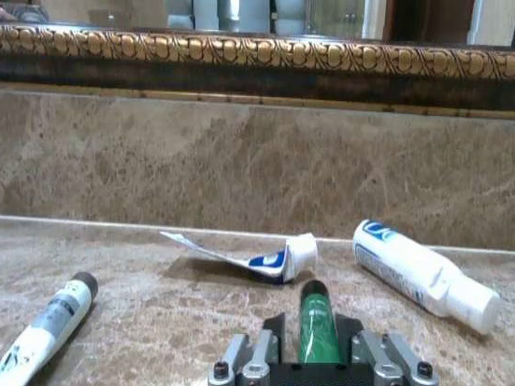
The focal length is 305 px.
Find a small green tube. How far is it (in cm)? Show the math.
Position in the image: (317, 329)
Opposite edges: (300, 321), (334, 321)
Size in pixels = 334 - 300 = 34 px
Physical size ~ 2.4 cm
Distance = focal length * physical size / size in pixels = 305 * 2.4 / 34 = 21.5 cm
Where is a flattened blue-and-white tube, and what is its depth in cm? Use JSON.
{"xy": [271, 263], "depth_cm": 29.8}
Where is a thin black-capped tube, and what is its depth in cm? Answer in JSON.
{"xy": [47, 327], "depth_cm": 18.9}
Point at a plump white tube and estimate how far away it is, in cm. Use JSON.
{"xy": [421, 275], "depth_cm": 25.5}
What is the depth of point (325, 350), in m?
0.185
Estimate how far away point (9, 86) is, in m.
0.371
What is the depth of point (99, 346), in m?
0.212
